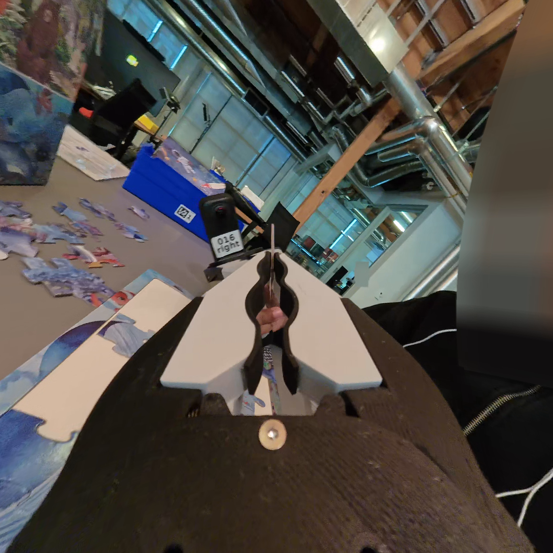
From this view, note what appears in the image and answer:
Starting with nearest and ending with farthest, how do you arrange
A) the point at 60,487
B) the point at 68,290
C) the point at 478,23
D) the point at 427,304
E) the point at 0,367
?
the point at 60,487 < the point at 0,367 < the point at 68,290 < the point at 427,304 < the point at 478,23

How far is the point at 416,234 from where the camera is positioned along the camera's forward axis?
308.4cm

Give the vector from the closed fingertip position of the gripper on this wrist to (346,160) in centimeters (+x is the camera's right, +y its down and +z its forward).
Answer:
(86.9, -143.0, 274.5)

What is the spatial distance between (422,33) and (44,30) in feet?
12.21

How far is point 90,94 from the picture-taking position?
1935mm

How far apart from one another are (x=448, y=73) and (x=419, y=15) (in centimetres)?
71.7

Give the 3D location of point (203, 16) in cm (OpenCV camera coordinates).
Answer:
(-119.4, -427.3, 381.0)

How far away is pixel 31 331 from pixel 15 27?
25.0cm

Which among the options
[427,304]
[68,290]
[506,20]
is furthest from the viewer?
[506,20]

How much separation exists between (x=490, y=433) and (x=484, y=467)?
1.34 inches

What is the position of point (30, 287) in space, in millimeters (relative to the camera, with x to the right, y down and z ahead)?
(-188, 9, 178)

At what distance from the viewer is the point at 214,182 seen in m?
0.78

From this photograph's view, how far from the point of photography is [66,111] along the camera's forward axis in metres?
0.28

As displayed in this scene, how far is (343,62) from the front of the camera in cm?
247.3

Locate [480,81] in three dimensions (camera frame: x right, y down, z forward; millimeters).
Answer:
(2152, -2055, 2447)

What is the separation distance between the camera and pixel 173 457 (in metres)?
0.05

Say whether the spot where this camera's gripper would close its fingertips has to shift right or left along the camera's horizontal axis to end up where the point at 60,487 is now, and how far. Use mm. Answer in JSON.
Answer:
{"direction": "left", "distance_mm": 43}

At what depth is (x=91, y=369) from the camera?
0.524ft

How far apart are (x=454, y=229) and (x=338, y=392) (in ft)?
12.54

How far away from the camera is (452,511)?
0.04 meters

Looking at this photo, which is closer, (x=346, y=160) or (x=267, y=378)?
(x=267, y=378)

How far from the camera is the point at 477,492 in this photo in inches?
1.78

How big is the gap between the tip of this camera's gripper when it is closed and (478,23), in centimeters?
350.2

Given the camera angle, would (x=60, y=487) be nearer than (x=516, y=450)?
Yes

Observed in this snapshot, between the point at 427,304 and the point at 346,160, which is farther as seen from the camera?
the point at 346,160

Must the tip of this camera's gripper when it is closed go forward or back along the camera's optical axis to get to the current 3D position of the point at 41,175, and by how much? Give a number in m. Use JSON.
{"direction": "forward", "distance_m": 0.136}

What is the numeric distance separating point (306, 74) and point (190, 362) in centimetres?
495.9
